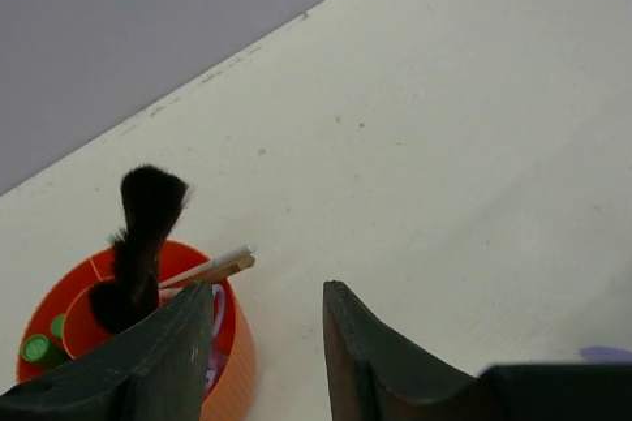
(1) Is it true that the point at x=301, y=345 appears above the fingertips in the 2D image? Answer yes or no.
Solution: No.
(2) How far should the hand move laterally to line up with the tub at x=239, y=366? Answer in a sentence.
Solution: The off-center distance of the tub at x=239, y=366 from the gripper centerline is 2.3 centimetres to the left.
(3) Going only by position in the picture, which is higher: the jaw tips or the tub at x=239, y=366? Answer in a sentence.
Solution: In the picture, the jaw tips appear higher than the tub at x=239, y=366.
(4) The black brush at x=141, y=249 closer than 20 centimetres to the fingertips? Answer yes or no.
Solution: Yes
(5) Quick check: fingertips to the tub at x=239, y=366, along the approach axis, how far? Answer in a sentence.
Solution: The forward offset of the tub at x=239, y=366 from the gripper's fingertips along the gripper's pointing direction is 5.9 centimetres.
